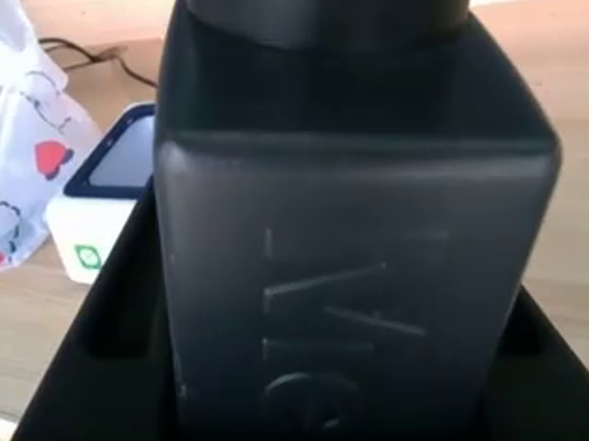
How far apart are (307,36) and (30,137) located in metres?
0.399

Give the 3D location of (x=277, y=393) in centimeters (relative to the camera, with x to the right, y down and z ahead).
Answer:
(-0.2, 2.0, 7.1)

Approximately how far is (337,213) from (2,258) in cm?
39.4

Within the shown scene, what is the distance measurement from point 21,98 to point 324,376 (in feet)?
1.416

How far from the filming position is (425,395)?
0.073 metres

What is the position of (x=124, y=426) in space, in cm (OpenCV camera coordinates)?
(-2.0, 2.4, 7.2)

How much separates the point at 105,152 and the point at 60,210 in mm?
49

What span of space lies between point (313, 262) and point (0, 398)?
11.99 inches

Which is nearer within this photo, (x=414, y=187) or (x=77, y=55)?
(x=414, y=187)

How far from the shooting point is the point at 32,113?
426 mm

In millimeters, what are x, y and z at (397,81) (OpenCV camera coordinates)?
(10, -14, 61)

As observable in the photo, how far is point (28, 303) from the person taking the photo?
36.4 cm

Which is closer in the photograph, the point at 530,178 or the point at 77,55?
the point at 530,178

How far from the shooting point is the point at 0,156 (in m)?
0.409

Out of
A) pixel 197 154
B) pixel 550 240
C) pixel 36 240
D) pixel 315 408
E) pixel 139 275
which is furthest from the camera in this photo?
pixel 36 240

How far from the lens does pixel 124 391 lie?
0.076 meters

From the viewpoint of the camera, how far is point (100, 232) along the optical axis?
327mm

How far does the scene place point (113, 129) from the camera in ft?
1.240

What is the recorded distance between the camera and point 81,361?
7.9 centimetres

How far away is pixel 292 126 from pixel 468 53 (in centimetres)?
2.4

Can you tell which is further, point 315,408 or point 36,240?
point 36,240

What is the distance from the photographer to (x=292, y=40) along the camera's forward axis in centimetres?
6.3

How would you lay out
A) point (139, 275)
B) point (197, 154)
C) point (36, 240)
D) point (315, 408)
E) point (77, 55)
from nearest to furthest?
point (197, 154)
point (315, 408)
point (139, 275)
point (36, 240)
point (77, 55)
